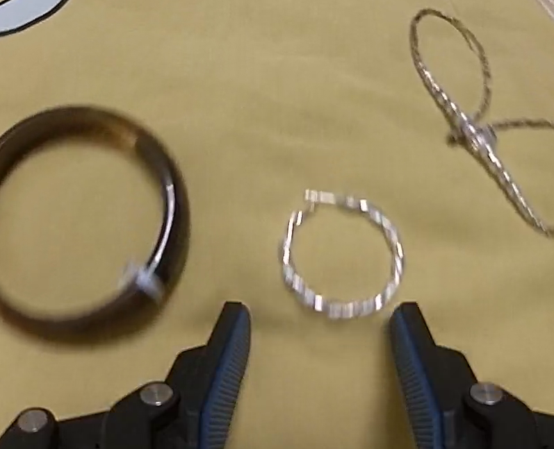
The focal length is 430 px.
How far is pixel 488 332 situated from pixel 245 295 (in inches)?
3.02

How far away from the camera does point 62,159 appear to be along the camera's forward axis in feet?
0.420

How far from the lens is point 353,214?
0.134m

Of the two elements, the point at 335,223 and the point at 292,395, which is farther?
the point at 335,223

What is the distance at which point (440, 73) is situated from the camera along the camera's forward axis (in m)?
0.170

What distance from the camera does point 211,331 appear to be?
0.103m

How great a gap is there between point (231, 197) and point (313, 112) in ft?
0.147

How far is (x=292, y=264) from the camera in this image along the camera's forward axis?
125 mm

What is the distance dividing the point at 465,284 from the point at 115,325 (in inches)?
4.21

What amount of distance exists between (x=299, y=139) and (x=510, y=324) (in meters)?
0.095

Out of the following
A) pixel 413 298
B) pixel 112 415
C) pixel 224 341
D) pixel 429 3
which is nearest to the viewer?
pixel 112 415

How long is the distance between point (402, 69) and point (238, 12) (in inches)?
2.95

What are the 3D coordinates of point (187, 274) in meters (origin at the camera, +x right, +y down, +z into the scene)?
(-0.026, 0.014, 0.120)

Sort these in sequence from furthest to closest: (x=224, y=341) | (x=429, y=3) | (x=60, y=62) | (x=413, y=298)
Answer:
(x=429, y=3)
(x=60, y=62)
(x=413, y=298)
(x=224, y=341)

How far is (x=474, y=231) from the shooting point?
0.446ft

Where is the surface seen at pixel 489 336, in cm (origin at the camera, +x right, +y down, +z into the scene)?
(6.7, 3.7, 12.0)

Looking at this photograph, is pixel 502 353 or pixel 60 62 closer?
pixel 502 353

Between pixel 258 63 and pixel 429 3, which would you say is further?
pixel 429 3

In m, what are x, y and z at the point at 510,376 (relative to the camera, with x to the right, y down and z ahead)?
(0.072, 0.050, 0.115)

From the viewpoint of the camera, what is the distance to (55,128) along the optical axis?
129mm

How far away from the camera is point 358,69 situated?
0.529 feet

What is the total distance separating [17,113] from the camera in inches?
5.25

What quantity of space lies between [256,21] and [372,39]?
0.052 meters
